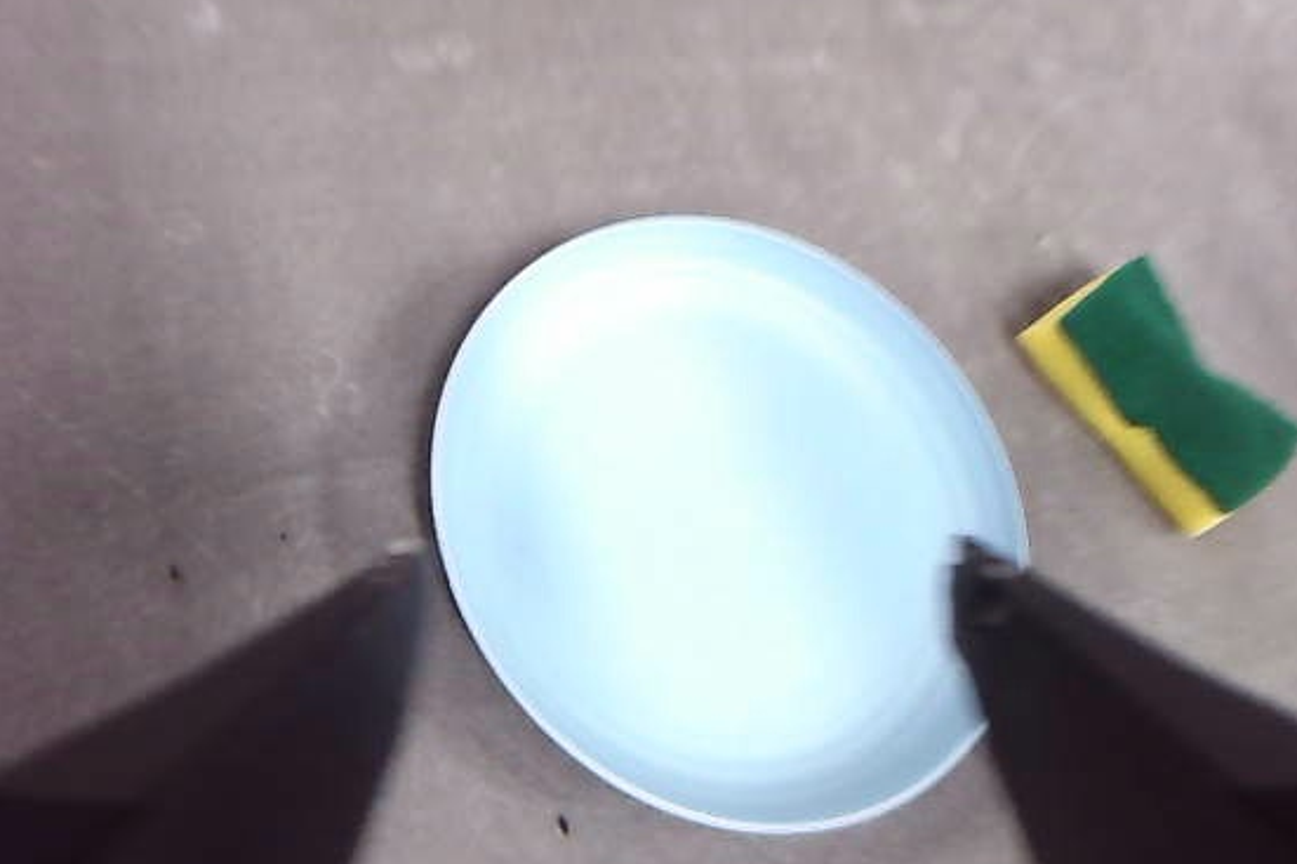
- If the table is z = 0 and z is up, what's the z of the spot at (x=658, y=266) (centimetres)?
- 1.7 cm
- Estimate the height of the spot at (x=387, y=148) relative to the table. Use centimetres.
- 0.0 cm
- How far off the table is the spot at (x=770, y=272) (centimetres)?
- 1.7 cm
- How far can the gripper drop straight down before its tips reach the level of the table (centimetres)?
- 19.4 cm
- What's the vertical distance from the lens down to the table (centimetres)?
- 31.3 cm
